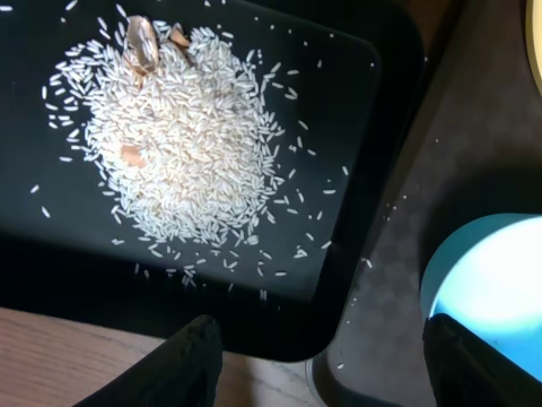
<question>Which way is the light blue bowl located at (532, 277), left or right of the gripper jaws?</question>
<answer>Pretty sure it's right.</answer>
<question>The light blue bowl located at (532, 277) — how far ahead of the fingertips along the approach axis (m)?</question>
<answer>Close to 0.124 m.</answer>
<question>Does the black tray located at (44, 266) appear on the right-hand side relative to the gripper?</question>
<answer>nope</answer>
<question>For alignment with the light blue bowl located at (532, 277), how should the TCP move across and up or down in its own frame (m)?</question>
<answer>You'd move 0.140 m right and 0.076 m down.</answer>
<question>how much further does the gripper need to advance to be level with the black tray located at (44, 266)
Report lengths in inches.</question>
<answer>4.0 in or so.</answer>
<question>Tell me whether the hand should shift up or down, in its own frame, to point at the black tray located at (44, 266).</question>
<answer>Go down.</answer>
